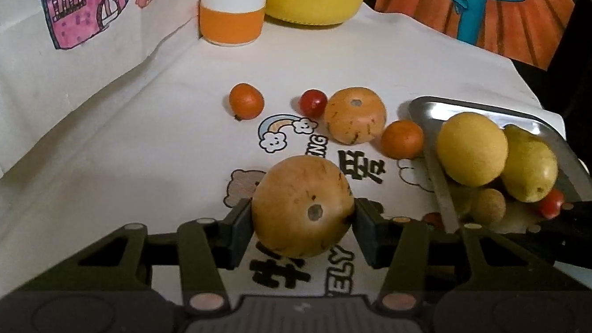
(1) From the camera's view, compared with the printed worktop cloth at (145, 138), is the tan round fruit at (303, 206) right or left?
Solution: Right.
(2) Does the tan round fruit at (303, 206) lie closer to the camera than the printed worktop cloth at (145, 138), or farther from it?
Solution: Closer.
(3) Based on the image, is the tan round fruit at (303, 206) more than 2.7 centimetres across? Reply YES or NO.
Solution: YES.
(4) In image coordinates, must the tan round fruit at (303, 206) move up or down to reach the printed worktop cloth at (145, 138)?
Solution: Up.
